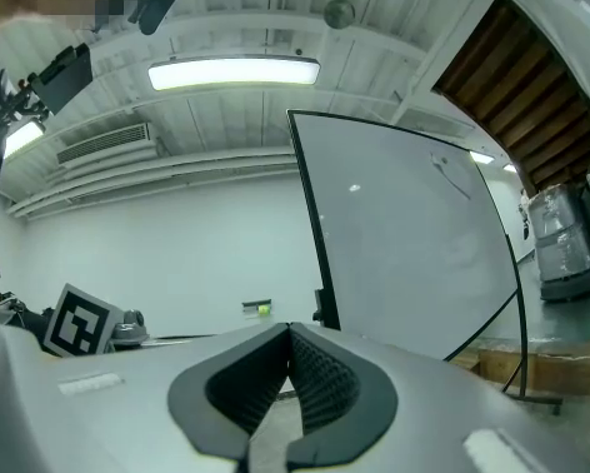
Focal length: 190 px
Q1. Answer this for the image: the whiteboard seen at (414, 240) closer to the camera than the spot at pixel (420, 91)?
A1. yes

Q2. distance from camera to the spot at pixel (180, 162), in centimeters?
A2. approximately 173cm

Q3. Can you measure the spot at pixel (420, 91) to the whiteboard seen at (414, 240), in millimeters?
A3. approximately 1930mm

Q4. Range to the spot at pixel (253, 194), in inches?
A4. approximately 92in

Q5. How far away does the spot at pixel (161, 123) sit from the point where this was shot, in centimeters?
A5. approximately 158cm

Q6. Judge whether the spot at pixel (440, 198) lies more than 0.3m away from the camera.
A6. yes

